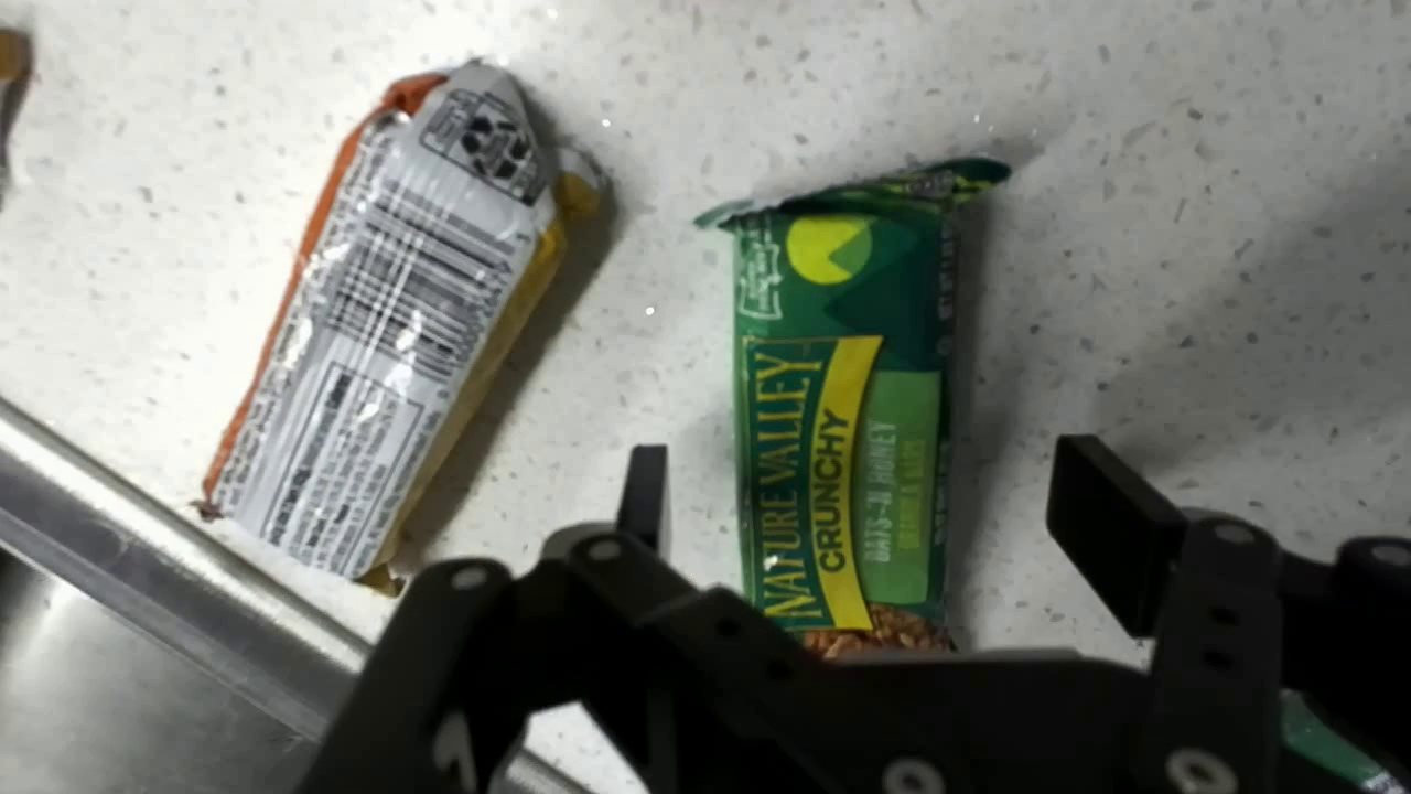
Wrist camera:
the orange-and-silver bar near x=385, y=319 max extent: 106 mm
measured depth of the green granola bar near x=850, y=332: 145 mm
